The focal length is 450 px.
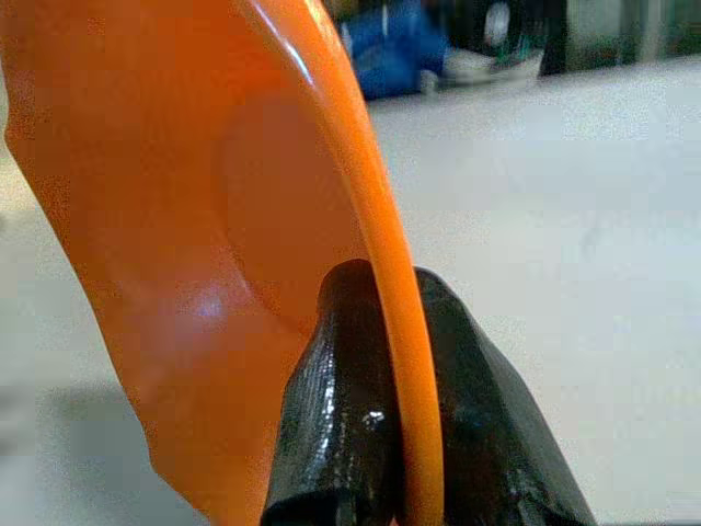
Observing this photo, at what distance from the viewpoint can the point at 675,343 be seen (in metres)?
0.207

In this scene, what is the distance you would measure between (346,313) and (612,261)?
25.8cm

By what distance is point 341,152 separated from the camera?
55 mm

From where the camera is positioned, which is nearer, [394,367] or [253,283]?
[394,367]

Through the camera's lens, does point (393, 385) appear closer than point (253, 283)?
Yes

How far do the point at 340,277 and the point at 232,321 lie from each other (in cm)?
10.7

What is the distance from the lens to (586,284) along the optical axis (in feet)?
0.845

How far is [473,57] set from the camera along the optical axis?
0.806 meters

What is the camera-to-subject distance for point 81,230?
18.8cm

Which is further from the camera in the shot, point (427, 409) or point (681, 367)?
point (681, 367)

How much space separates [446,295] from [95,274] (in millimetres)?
171

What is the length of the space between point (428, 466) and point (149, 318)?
0.529 ft

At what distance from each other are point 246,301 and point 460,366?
0.126 meters

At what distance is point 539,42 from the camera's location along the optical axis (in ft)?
2.974

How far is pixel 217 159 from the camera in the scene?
6.26 inches

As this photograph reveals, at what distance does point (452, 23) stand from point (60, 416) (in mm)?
888

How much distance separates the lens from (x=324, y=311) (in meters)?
0.074

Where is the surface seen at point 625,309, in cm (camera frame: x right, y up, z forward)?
(14.5, -2.7, 23.2)

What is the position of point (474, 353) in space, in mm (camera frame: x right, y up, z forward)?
(18, -13, 62)

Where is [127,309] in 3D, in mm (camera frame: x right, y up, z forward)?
(-94, -22, 189)

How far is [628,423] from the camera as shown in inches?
6.99
